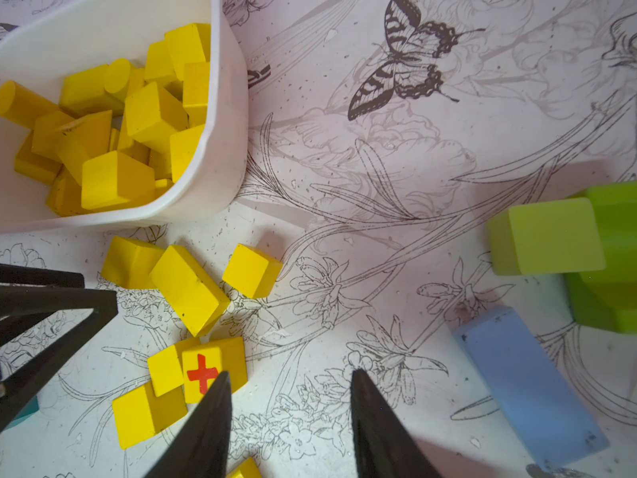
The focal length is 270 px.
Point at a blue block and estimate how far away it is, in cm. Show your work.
Pixel: (526, 384)
Endpoints: (500, 409), (557, 370)
Apparent size = sqrt((557 - 500)**2 + (409 - 370)**2) = 69 px
Actual size ~ 3.0 cm
Depth = focal length * actual size / apparent size = 270 * 3.0 / 69 = 11.7 cm
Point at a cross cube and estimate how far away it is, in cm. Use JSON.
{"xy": [202, 370], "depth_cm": 16.3}
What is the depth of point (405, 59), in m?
0.181
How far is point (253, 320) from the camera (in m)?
0.189
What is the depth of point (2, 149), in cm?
24.1
